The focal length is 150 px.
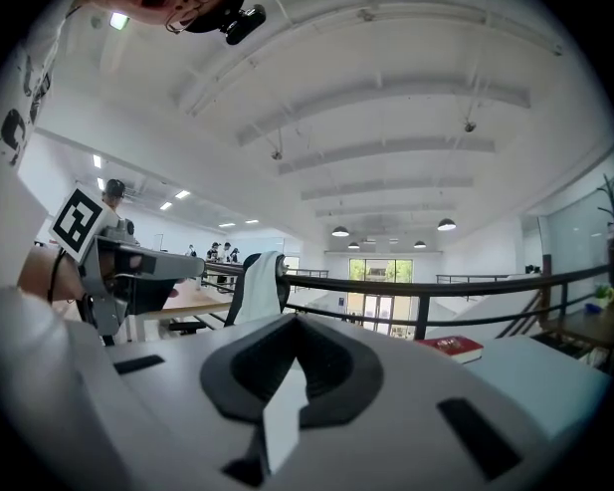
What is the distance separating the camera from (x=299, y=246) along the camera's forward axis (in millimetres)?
5677

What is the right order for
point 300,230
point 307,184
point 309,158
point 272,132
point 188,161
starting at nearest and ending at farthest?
point 188,161 → point 272,132 → point 309,158 → point 307,184 → point 300,230

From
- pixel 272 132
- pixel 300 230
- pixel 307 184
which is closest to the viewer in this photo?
pixel 272 132

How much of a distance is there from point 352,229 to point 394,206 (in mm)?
2011

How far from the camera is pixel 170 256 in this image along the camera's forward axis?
13.5 cm

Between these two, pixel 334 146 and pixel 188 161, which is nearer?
pixel 188 161

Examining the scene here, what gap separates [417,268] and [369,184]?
3.895m

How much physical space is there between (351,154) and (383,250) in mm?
4203

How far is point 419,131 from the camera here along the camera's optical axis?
228.4cm

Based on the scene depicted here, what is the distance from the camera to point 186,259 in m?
0.156

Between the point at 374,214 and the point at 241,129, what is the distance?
211.69 inches

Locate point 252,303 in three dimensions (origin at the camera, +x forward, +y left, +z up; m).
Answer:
(0.796, 0.309, -0.329)

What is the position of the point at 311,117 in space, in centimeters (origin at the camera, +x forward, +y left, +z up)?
(230.4, -10.3, 241.5)

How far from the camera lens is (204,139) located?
2178mm

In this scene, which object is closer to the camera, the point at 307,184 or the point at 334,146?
the point at 334,146

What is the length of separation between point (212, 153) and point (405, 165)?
15.234ft

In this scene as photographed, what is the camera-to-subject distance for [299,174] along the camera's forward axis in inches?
160.41

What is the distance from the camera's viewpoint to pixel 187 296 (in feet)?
3.190

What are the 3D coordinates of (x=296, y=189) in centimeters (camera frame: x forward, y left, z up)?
(491.7, 37.2, 190.1)

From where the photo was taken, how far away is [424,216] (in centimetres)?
508.5

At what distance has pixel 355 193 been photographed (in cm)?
457.2

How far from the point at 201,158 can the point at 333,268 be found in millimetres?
5799

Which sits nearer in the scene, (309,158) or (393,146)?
(393,146)
